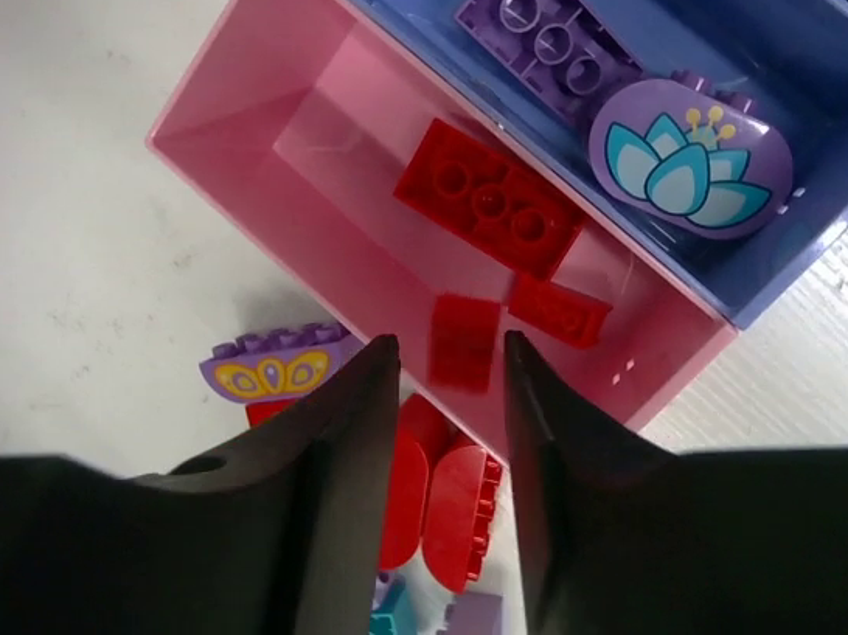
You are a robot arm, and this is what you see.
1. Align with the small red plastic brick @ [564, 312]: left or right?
right
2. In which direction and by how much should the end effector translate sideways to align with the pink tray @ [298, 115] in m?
left by 0.064 m
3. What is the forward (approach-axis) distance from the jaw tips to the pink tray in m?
0.124 m
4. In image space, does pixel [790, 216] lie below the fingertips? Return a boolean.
false
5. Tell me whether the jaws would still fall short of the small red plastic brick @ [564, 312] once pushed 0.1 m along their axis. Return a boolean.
false
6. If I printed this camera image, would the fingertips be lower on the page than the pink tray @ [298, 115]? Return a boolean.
true
